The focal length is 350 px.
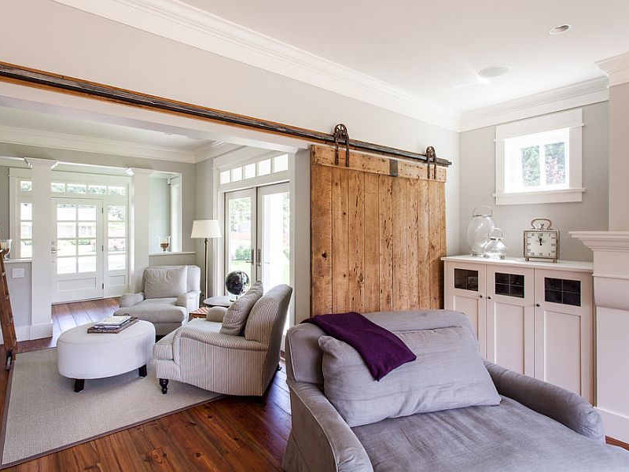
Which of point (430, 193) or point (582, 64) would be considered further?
point (430, 193)

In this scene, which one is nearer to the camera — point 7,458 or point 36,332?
point 7,458

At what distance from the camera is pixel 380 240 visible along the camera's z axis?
3064mm

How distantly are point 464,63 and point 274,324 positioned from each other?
2.51 meters

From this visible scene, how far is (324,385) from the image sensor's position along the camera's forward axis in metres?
1.81

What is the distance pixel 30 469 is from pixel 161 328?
7.39 feet

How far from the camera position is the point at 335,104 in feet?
9.26

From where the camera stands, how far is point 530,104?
3.36 meters

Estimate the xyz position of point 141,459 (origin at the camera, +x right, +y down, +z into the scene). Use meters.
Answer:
(-1.07, 1.38, 2.11)

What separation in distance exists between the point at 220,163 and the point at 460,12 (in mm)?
3912

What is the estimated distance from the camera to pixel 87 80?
5.68 ft

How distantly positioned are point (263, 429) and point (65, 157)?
15.6 feet

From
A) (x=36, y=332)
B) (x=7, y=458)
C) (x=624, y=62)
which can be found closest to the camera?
(x=7, y=458)

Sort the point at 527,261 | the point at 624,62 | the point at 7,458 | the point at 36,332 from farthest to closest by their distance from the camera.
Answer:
the point at 36,332, the point at 527,261, the point at 624,62, the point at 7,458

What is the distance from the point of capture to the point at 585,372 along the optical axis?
8.83 ft

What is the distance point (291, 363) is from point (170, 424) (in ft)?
4.20

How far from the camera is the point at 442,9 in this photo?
6.67ft

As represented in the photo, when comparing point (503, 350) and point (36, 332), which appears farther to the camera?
point (36, 332)

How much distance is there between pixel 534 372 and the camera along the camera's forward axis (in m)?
2.92

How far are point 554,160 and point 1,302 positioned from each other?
5.49 m

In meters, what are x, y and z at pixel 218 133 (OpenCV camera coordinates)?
(-0.61, -0.65, 2.19)

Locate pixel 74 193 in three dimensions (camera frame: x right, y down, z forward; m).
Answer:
(-4.49, -0.79, 6.33)

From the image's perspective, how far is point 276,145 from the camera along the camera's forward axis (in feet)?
8.29
